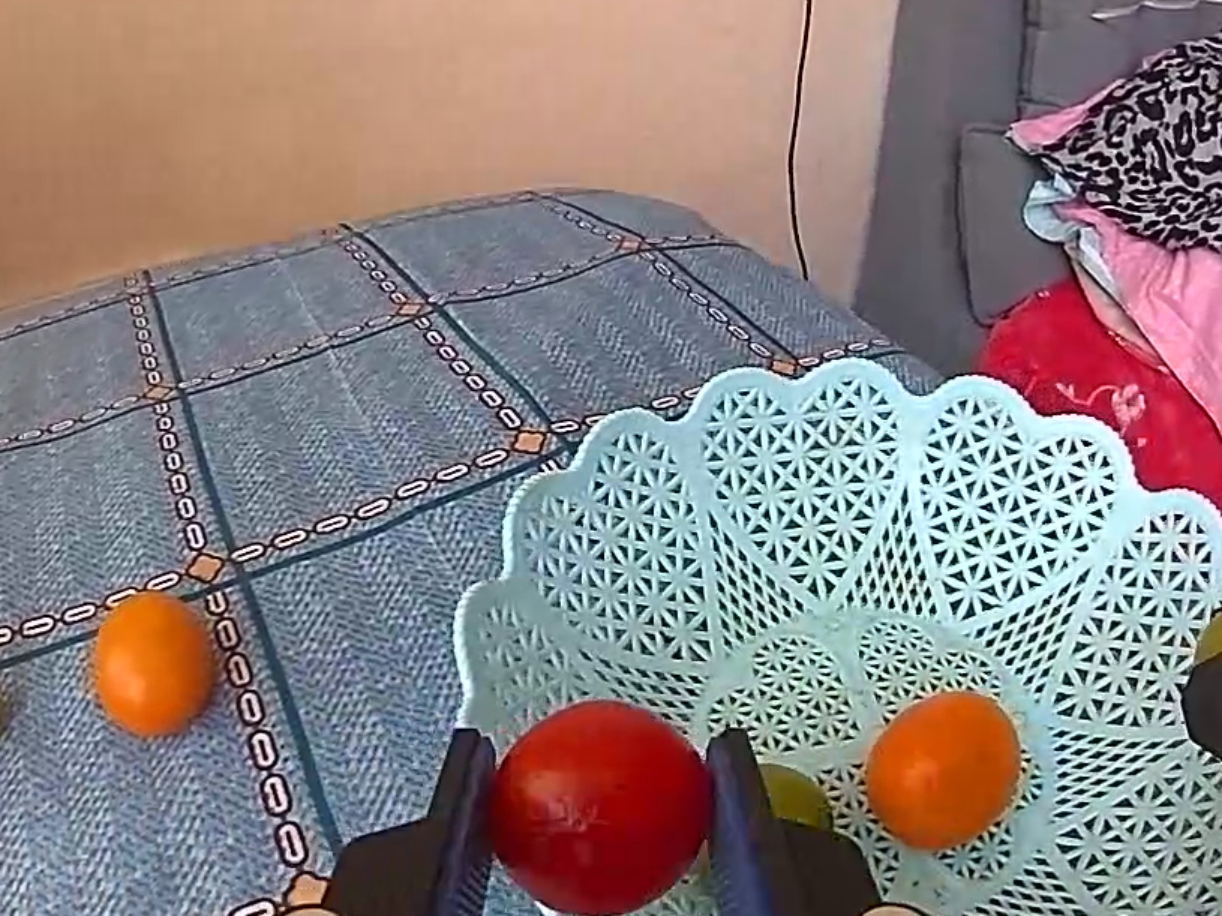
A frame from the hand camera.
[request] How far off is the blue checked bed at (35, 477) from whoever took this picture?
[reply] approximately 12.9 inches
[request] Would the red tomato at (600, 807) make it through a 2 inches-wide passage?
[reply] yes
[request] Please determine how far apart the red tomato at (600, 807) and the blue checked bed at (35, 477) are.
[reply] approximately 12.7 inches
